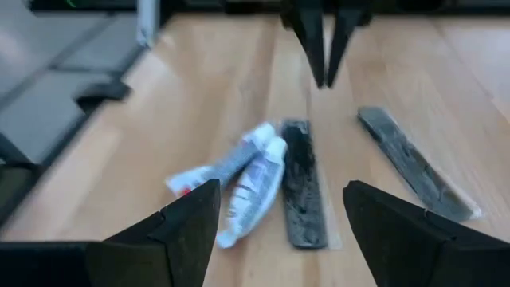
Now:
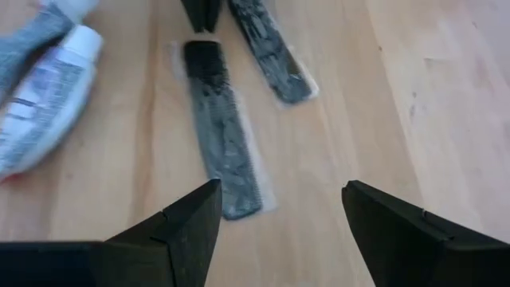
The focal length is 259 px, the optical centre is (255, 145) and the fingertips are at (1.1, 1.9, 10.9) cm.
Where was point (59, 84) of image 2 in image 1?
[265, 175]
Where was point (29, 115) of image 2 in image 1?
[248, 196]
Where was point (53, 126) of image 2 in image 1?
[262, 205]
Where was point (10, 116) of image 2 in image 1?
[238, 197]
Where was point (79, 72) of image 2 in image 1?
[276, 166]
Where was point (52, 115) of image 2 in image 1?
[261, 196]
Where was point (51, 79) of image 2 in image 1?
[261, 171]
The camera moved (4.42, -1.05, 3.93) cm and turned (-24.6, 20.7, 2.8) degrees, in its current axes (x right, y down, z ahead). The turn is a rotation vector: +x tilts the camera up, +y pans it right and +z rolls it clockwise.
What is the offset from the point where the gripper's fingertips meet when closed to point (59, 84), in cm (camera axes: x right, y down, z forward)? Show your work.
Match in image 1: (265, 175)
Lens distortion: small
Without the rotation = (265, 175) rotated by (24.6, -20.7, -2.8) degrees = (164, 60)
Parallax in x = 164 - 59 = 105 px
Pixels from centre = 164 - 255 = -91 px
Depth = (focal length * move right - pixels from centre * move ahead) / parallax = (259 * 4.42 - (-91) * 3.93) / 105 = (1144.78 - (-357.63)) / 105 = 1502.41 / 105 = 14.3 cm
Right of the camera ~ -11.0 cm
Down from the camera ~ -3.4 cm
Offset = (right, down, depth) - fingertips = (-11.0, -3.4, 14.3) - (1.1, 1.9, 10.9) = (-12.1, -5.3, 3.4) cm
Would the fingertips close on that exact spot? no
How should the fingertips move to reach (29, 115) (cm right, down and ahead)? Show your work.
Match in image 1: (248, 196)
Lens distortion: small
Without the rotation = (248, 196) rotated by (24.6, -20.7, -2.8) degrees = (147, 84)
Parallax in x = 147 - 29 = 118 px
Pixels from centre = 147 - 255 = -108 px
Depth = (focal length * move right - pixels from centre * move ahead) / parallax = (259 * 4.42 - (-108) * 3.93) / 118 = (1144.78 - (-424.44)) / 118 = 1569.22 / 118 = 13.3 cm
Right of the camera ~ -11.8 cm
Down from the camera ~ -1.6 cm
Offset = (right, down, depth) - fingertips = (-11.8, -1.6, 13.3) - (1.1, 1.9, 10.9) = (-12.9, -3.5, 2.4) cm
Would the fingertips close on that exact spot? no
